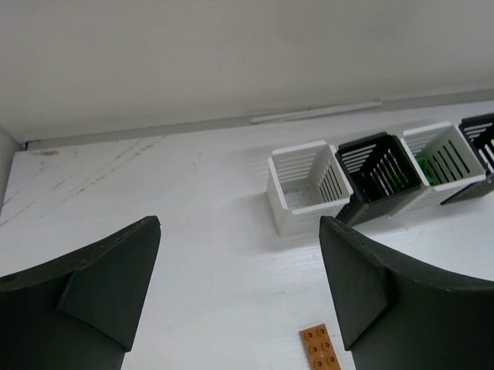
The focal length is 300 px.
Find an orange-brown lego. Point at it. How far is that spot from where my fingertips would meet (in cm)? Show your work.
Where the fingertips would meet: pixel (237, 222), depth ≈ 14.9 cm
Orange-brown lego: pixel (316, 341), depth ≈ 37.0 cm
Forward = object depth − fingertip depth = 37.0 − 14.9 = 22.1 cm
Right of the fingertips ≈ 8.9 cm
Down from the fingertips ≈ 17.1 cm
Straight-line distance = √(forward² + right² + down²) = √(22.1² + 8.9² + 17.1²) = 29.3 cm
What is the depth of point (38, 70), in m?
0.395
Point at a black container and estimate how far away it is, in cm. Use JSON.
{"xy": [376, 165], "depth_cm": 43.0}
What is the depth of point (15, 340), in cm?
6.1
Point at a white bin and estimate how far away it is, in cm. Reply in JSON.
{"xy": [309, 188], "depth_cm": 46.2}
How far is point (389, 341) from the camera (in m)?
0.076
